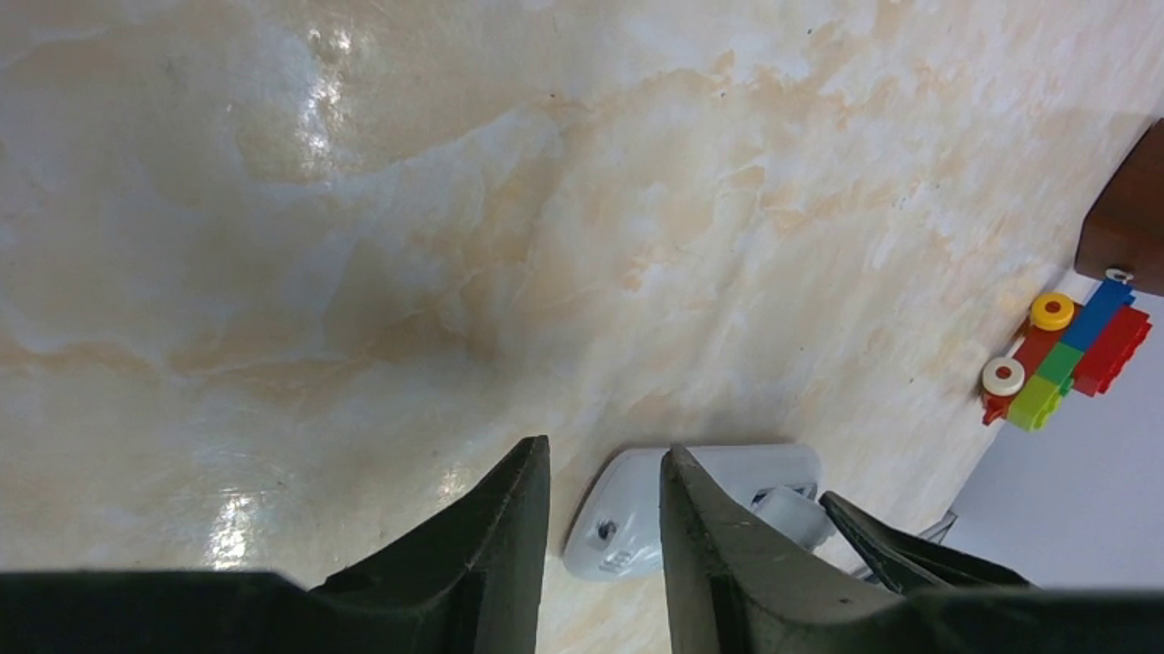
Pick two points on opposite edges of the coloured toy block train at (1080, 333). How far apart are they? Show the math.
Real span ≈ 13.3 cm
Opposite edges: (1012, 423), (1119, 282)
Span in pixels = √((1119 − 1012)² + (423 − 282)²) = 177 px
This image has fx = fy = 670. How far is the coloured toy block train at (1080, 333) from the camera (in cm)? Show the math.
Depth = focal length × real span ÷ span in pixels = 670 × 13.3 ÷ 177 = 50.3 cm
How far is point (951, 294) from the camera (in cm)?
35.7
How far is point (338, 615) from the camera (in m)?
0.04
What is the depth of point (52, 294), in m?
0.09
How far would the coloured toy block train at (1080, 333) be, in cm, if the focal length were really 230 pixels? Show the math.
Depth = focal length × real span ÷ span in pixels = 230 × 13.3 ÷ 177 = 17.3 cm
